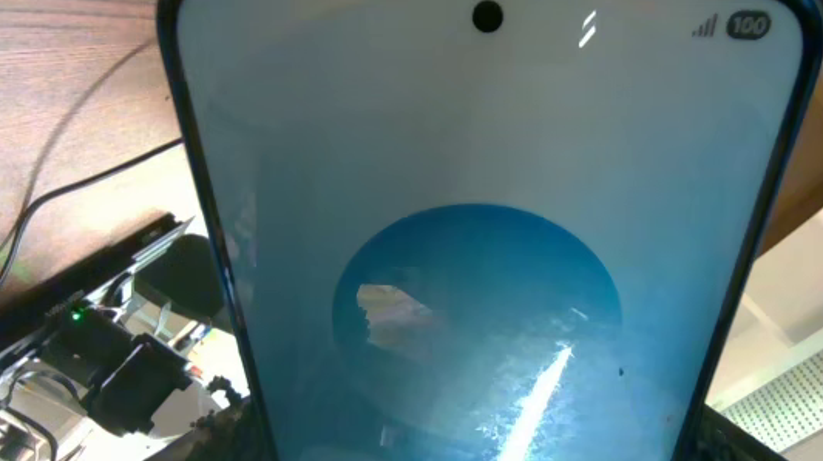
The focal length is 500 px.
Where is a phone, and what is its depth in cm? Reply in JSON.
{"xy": [490, 142], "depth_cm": 6.4}
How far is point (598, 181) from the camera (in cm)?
6.6
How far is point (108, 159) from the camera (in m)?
0.394
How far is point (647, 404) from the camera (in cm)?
8.3
